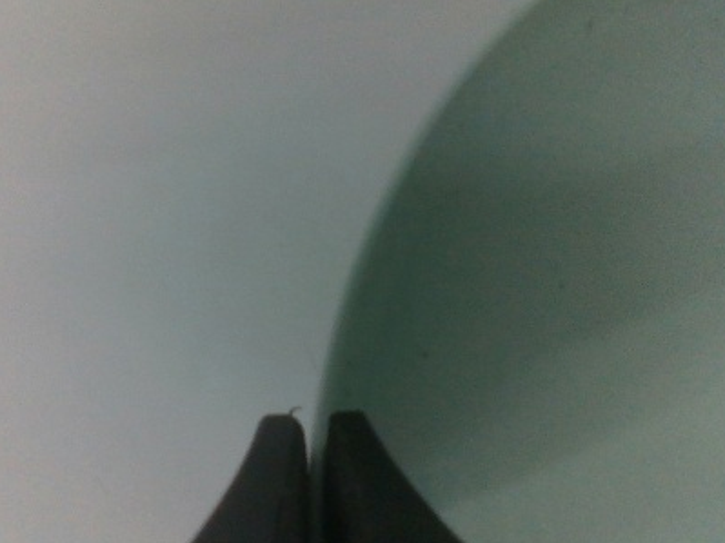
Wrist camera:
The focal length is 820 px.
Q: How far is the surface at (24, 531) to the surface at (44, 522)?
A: 6 millimetres.
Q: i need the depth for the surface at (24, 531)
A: 227 millimetres.
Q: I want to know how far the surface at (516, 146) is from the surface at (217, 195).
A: 137 millimetres.
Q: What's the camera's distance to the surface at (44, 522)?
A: 229 millimetres.
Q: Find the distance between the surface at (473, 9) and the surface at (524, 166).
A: 182 millimetres.
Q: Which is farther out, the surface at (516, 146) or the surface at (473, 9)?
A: The surface at (473, 9).
